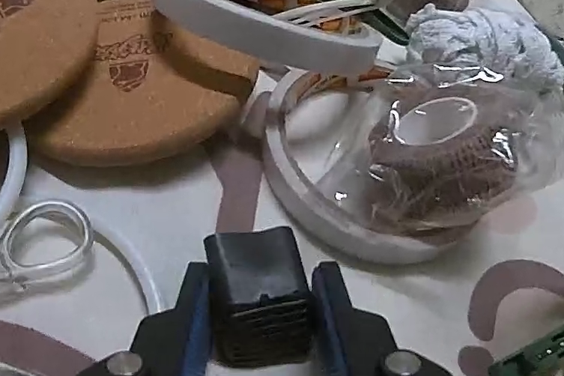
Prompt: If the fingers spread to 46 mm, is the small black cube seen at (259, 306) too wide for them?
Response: no

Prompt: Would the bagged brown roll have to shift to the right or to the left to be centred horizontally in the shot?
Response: left

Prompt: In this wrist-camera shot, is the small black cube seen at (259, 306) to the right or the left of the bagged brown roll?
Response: left

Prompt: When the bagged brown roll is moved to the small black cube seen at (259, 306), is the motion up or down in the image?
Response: down

